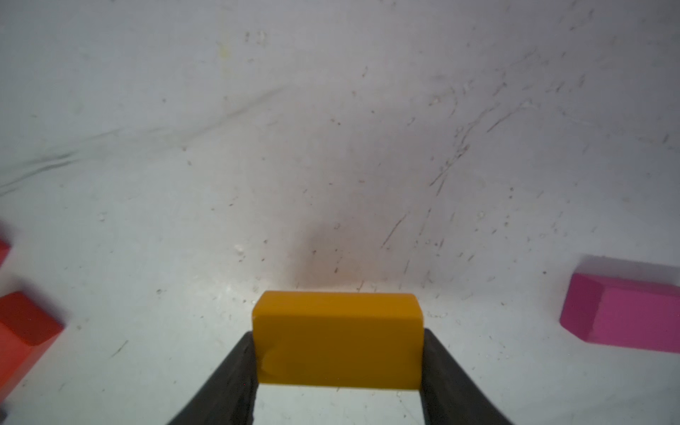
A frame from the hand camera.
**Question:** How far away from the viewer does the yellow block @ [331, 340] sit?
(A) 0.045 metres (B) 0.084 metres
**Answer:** (B)

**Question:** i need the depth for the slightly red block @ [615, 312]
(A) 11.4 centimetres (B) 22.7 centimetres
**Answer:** (A)

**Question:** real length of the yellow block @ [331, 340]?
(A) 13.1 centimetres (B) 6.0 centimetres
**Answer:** (B)

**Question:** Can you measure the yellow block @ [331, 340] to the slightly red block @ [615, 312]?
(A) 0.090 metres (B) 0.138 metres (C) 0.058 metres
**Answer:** (B)

